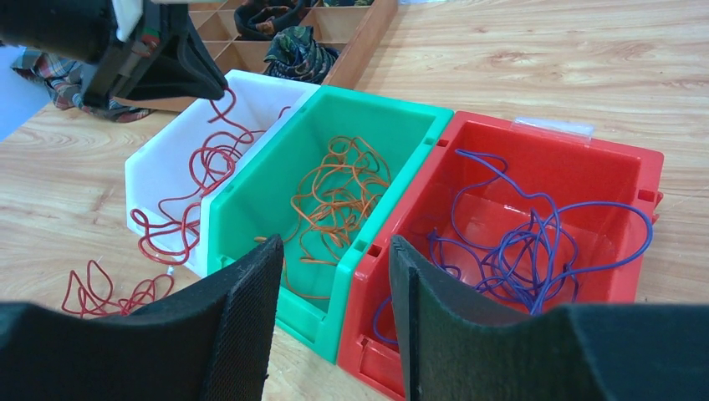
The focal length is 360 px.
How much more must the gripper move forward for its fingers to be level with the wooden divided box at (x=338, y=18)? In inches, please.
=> 16.2 in
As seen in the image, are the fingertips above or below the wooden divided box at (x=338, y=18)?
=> below
